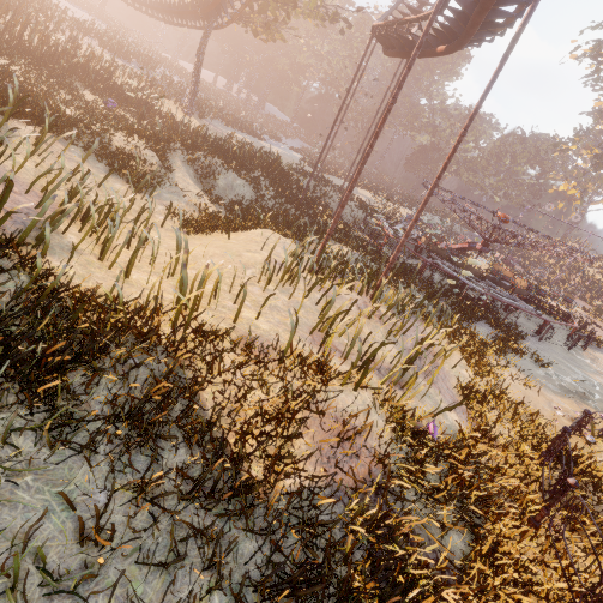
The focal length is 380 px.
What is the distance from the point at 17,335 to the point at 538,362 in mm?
15849

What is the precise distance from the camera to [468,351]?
12894mm

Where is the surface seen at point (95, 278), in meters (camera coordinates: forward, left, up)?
(6.47, 3.55, 0.41)

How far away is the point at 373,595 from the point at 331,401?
8.20 feet

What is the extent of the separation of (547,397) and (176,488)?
12.0 metres

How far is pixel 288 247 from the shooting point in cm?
1238

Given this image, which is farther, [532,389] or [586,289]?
[586,289]

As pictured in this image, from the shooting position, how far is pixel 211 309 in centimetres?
699

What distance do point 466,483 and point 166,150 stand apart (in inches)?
566

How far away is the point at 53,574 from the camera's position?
3.10m

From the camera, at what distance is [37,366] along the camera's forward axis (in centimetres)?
417

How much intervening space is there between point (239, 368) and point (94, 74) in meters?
19.4

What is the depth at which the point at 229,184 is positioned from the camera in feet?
55.3

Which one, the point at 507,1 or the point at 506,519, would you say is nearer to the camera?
the point at 506,519

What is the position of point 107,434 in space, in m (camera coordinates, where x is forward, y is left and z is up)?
(4.19, 2.09, -1.41)

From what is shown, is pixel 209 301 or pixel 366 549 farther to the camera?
pixel 209 301

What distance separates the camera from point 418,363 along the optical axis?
997cm

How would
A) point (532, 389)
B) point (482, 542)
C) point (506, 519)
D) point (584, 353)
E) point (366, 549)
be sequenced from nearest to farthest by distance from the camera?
1. point (366, 549)
2. point (482, 542)
3. point (506, 519)
4. point (532, 389)
5. point (584, 353)

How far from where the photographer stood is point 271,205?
18767mm

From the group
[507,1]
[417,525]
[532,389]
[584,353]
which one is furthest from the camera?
[584,353]

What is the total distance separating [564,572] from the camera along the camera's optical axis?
593 centimetres

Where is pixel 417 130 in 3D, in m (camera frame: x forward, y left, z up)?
(68.05, -21.05, 31.41)

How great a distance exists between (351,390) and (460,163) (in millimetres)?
81231
